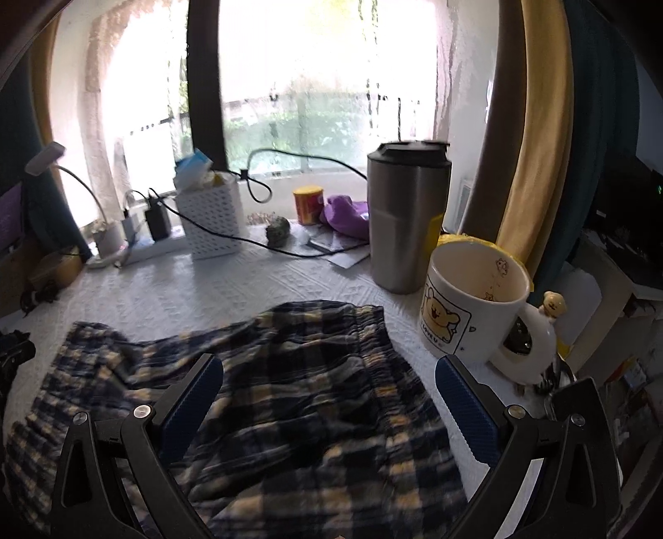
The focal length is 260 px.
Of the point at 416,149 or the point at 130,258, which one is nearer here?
the point at 416,149

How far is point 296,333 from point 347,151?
485 millimetres

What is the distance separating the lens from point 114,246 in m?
0.43

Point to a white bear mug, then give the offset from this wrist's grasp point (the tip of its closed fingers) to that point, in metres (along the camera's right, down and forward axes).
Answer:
(472,302), offset (0.107, -0.022, 0.042)

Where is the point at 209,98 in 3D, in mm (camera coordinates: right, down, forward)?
(-239, -368, 370)

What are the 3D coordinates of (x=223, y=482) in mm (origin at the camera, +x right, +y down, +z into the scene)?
(-68, 129, 117)

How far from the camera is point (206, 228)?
38.1 cm

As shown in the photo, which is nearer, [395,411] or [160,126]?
[395,411]

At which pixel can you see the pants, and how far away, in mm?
[290, 394], 185 mm

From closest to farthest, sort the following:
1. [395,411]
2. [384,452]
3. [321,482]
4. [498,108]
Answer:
1. [321,482]
2. [384,452]
3. [395,411]
4. [498,108]

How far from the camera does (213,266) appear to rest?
382 mm

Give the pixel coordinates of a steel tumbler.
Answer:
[408, 220]

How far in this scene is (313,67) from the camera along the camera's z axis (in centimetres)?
40.1

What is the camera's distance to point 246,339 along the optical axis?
0.718 feet

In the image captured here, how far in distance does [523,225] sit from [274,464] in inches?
21.90

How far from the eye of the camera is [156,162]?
1507 mm

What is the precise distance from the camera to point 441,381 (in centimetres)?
10.2

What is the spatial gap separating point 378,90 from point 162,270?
23.44 inches

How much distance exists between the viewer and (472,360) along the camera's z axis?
0.666 ft

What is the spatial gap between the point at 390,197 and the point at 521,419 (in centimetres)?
22.1
